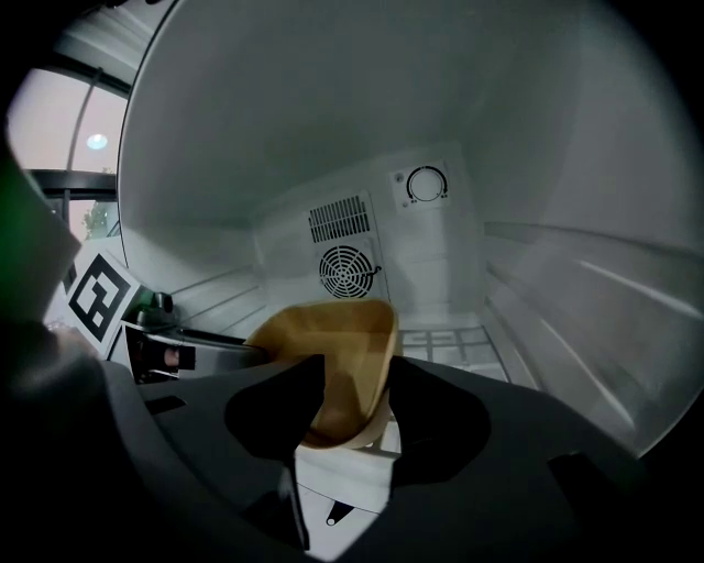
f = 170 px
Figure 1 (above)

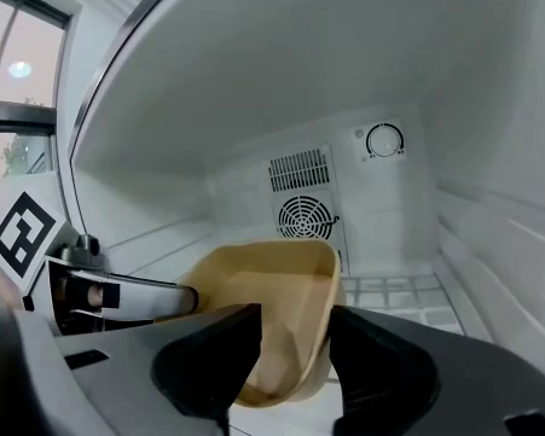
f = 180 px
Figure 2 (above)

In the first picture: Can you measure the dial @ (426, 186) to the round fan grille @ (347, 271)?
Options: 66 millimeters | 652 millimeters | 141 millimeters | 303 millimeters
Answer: 141 millimeters
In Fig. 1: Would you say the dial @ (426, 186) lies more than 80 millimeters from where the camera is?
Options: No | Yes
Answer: Yes
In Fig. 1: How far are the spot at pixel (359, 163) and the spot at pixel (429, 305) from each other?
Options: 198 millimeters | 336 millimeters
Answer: 198 millimeters
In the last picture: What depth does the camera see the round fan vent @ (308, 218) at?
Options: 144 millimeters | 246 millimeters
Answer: 246 millimeters
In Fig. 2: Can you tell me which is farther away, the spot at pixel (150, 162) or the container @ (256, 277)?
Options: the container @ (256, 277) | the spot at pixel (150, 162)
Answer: the spot at pixel (150, 162)
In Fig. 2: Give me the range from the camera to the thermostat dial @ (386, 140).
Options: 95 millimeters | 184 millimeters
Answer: 184 millimeters
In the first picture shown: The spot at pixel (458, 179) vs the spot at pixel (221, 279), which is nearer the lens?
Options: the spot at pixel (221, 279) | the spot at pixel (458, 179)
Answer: the spot at pixel (458, 179)
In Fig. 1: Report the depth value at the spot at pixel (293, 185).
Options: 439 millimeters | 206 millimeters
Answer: 206 millimeters
